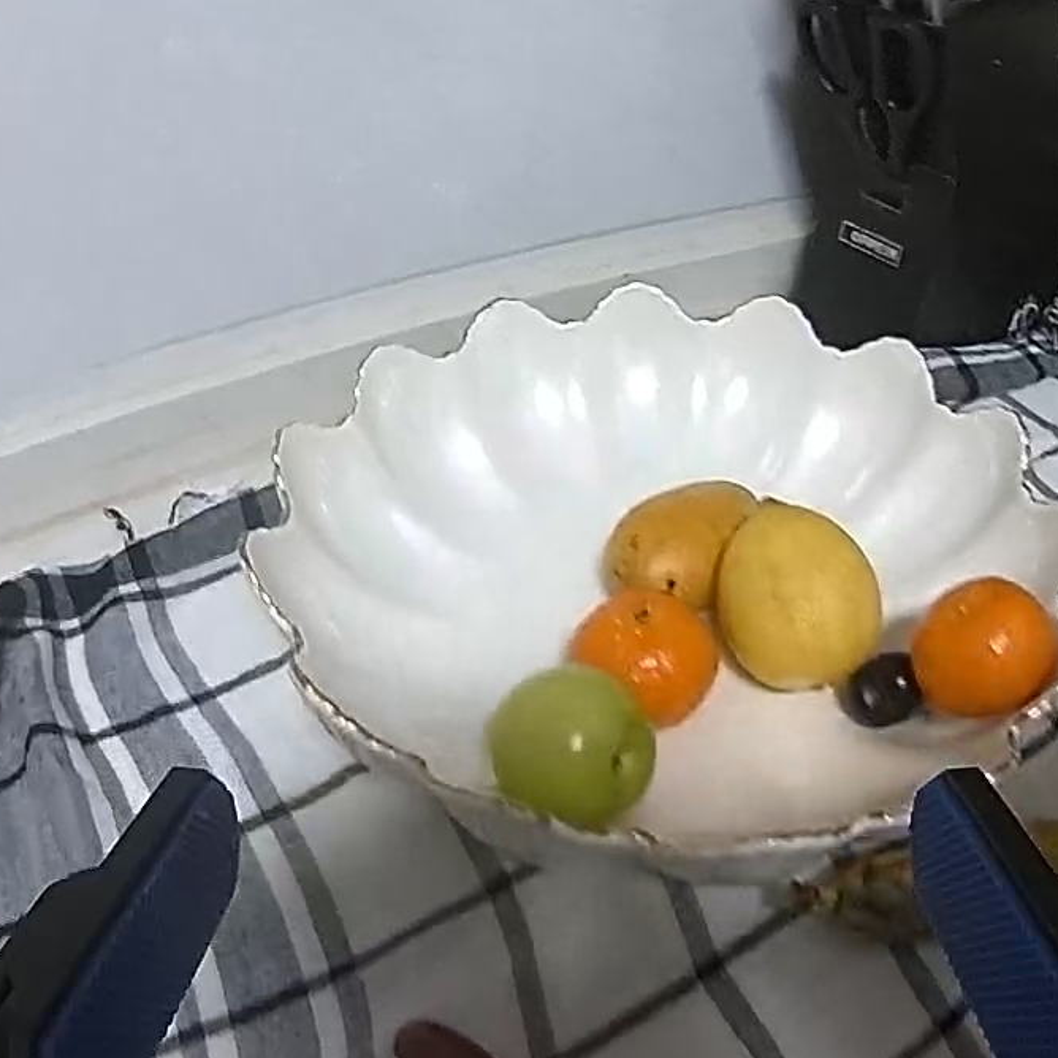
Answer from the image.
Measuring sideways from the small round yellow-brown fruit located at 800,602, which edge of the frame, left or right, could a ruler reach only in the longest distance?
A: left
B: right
A
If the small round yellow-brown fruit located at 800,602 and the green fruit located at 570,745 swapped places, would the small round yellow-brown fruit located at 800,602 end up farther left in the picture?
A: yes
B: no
A
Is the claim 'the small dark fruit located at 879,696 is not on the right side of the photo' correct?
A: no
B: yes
A
